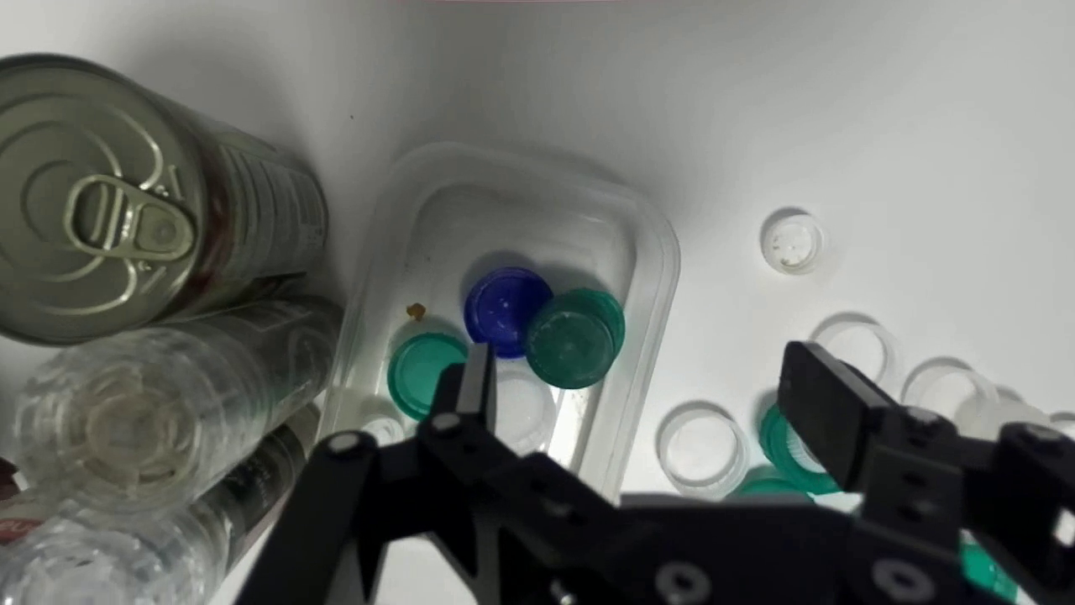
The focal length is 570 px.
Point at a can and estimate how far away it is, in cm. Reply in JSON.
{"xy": [165, 215], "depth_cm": 15.1}
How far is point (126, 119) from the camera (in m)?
0.147
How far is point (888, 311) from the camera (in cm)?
27.0
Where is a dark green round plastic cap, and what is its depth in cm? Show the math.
Location: (431, 351)
Edge pixels: (396, 404), (445, 334)
Apparent size = √((445 − 396)² + (404 − 334)²) = 85 px
True size ≈ 3.8 cm
Distance = focal length × true size ÷ apparent size = 570 × 3.8 ÷ 85 = 25.5 cm
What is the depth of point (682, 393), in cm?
27.0
